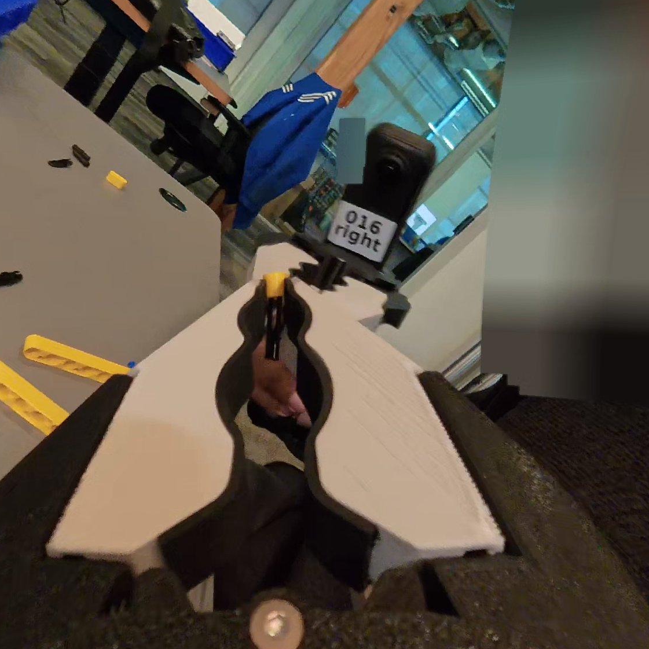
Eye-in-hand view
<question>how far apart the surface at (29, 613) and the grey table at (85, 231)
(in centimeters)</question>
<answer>Straight line: 28.6 centimeters.</answer>
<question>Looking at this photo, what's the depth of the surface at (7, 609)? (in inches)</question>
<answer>2.1 inches.</answer>
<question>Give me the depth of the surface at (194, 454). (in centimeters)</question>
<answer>Its depth is about 7.5 centimeters.</answer>
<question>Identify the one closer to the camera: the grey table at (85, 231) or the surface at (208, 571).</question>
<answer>The surface at (208, 571), by the look of it.</answer>
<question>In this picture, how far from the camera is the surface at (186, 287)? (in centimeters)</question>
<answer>34.7 centimeters, roughly.</answer>
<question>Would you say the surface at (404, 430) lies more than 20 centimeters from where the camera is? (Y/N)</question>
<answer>N</answer>
